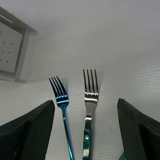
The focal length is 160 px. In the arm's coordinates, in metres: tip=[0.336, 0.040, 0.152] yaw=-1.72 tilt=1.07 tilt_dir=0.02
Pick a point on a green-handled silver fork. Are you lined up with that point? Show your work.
Green-handled silver fork: pixel (90, 102)
Spot straight below the gripper: (112, 106)
Gap right in the image: about -0.038 m
Gap up in the image: about 0.008 m
Image right, in the arm's axes = (cos(yaw), sin(yaw)) = (cos(-1.72), sin(-1.72)) = (-0.149, -0.989)
Image up, in the arm's axes = (-sin(yaw), cos(yaw)) = (0.989, -0.149)
Move = gap right * image right + gap up * image up = -0.038 * (-0.149, -0.989) + 0.008 * (0.989, -0.149) = (0.014, 0.036) m
Goal = tip + move = (0.336, 0.040) + (0.014, 0.036) = (0.350, 0.076) m
Distance to move = sqrt(0.014^2 + 0.036^2) = 0.039 m
Lined up (within 0.02 m)? 0.039 >= 0.02, so no
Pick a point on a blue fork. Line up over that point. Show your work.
Blue fork: pixel (61, 102)
Spot straight below the gripper: (112, 106)
Gap right in the image: about -0.090 m
Gap up in the image: about 0.009 m
Image right, in the arm's axes = (cos(yaw), sin(yaw)) = (cos(-1.72), sin(-1.72)) = (-0.149, -0.989)
Image up, in the arm's axes = (-sin(yaw), cos(yaw)) = (0.989, -0.149)
Move = gap right * image right + gap up * image up = -0.090 * (-0.149, -0.989) + 0.009 * (0.989, -0.149) = (0.022, 0.088) m
Goal = tip + move = (0.336, 0.040) + (0.022, 0.088) = (0.358, 0.128) m
Distance to move = sqrt(0.022^2 + 0.088^2) = 0.091 m
Lined up before the move (within 0.02 m)? 0.091 >= 0.02, so no
